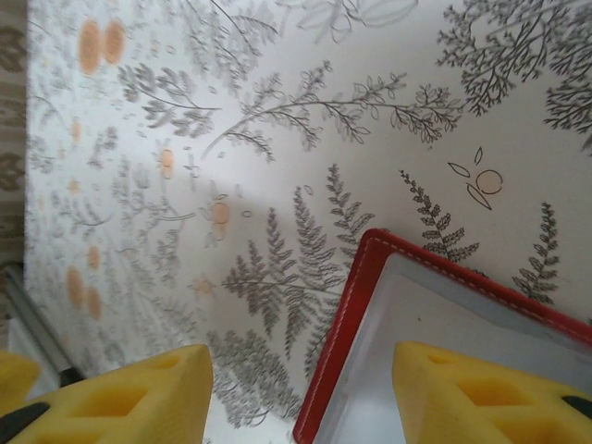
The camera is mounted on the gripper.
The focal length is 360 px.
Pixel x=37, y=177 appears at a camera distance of 0.369 m.
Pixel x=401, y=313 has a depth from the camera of 0.125 m.
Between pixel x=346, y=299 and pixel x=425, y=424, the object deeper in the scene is pixel x=346, y=299.
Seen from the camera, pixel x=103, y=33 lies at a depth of 0.256 m.
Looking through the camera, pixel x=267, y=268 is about 0.169 m away.
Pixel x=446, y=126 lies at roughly 0.114 m from the camera.
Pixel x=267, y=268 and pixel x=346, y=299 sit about 0.045 m from each other.
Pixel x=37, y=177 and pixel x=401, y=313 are 0.399 m apart.
